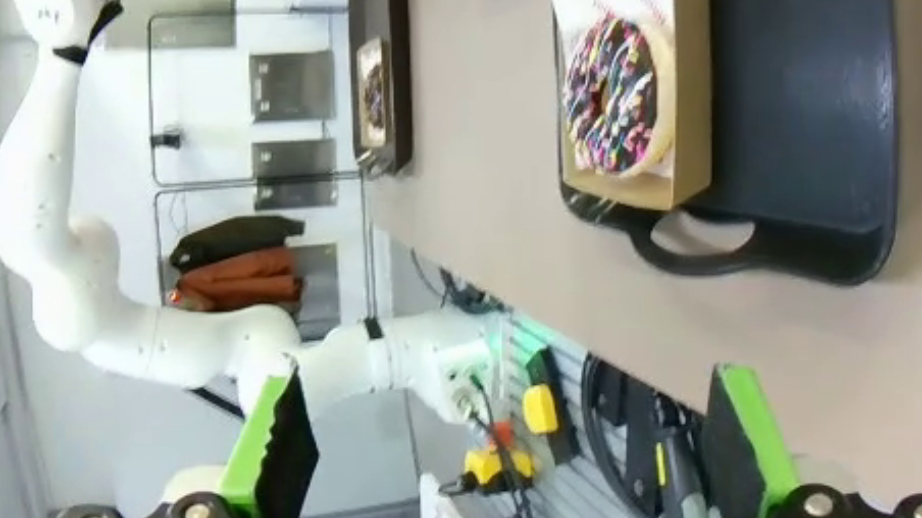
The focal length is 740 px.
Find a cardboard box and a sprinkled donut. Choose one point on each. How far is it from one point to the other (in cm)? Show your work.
Cardboard box: at (649, 190), depth ~ 40.7 cm
Sprinkled donut: at (619, 92), depth ~ 41.3 cm
Difference across the image ~ 5.8 cm
Depth difference = 41.3 - 40.7 = 0.6 cm
Straight-line distance = sqrt(difference across the image**2 + depth difference**2) = sqrt(5.8**2 + 0.6**2) = 5.8 cm
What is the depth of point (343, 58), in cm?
431.3
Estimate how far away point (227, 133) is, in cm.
411.1
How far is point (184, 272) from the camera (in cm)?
388.4
